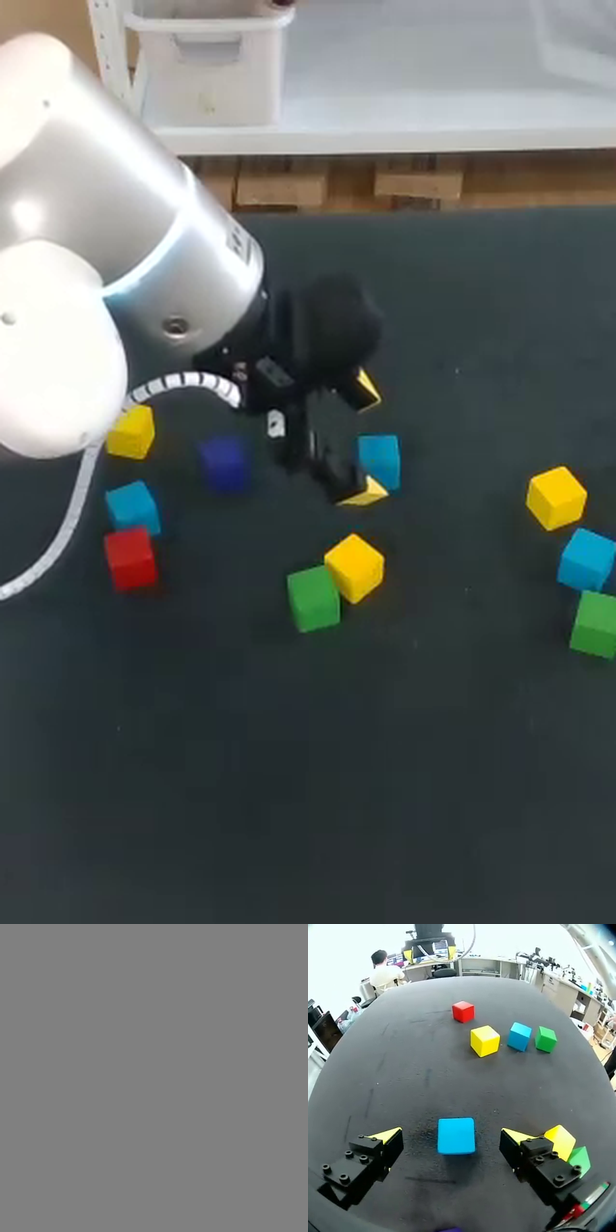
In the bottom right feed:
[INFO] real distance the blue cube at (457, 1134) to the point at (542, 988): 87.0 inches
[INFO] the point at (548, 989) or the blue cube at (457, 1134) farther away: The point at (548, 989)
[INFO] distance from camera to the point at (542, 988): 54.2 inches
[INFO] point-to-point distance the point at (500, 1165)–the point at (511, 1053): 6.1 inches
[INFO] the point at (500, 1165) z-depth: 4.4 inches
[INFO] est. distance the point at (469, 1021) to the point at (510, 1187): 10.6 inches
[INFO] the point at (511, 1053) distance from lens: 7.7 inches
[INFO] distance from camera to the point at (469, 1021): 9.7 inches
